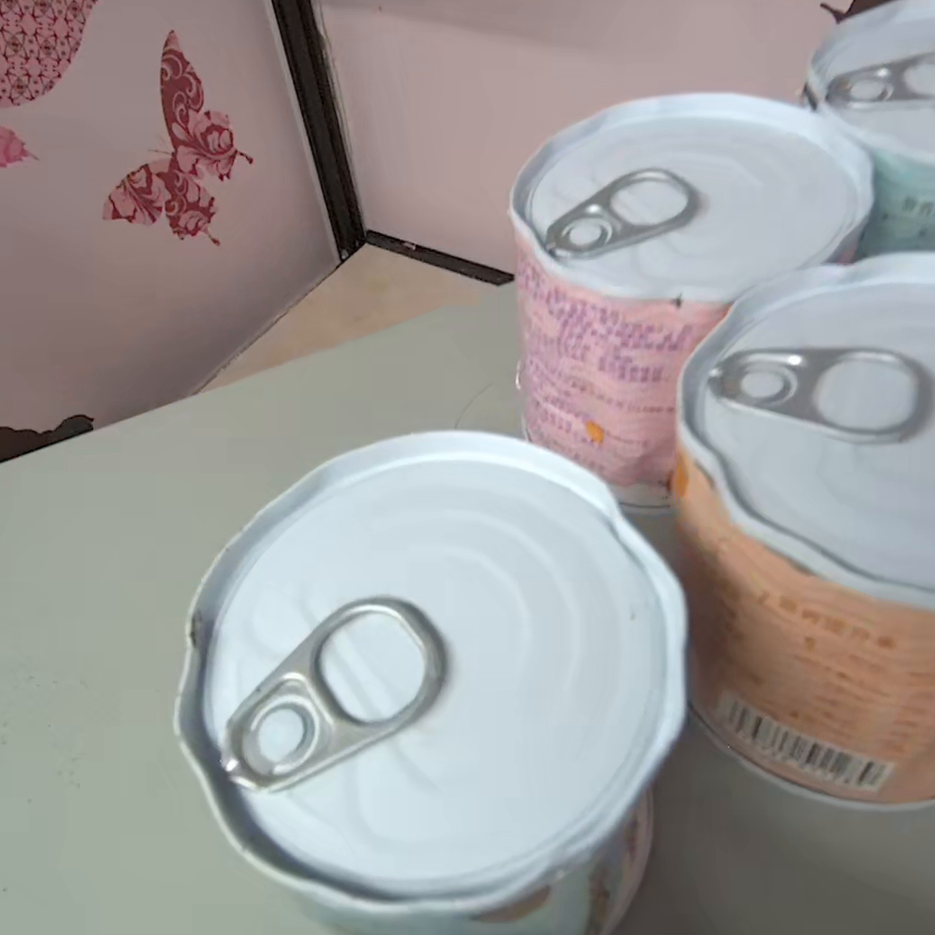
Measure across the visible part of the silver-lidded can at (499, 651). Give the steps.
True size: about 6.9 cm
Opposite edges: (282, 886), (623, 519)
Apparent size = sqrt((623 - 282)^2 + (886 - 519)^2) = 501 px
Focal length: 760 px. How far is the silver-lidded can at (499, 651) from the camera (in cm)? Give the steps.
Distance from the camera = focal length * true size / apparent size = 760 * 6.9 / 501 = 10.5 cm
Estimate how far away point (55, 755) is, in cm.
18.4
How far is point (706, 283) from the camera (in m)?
0.15
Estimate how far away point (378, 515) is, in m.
0.13
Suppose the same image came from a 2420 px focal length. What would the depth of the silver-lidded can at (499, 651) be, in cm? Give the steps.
Distance from the camera = focal length * true size / apparent size = 2420 * 6.9 / 501 = 33.3 cm
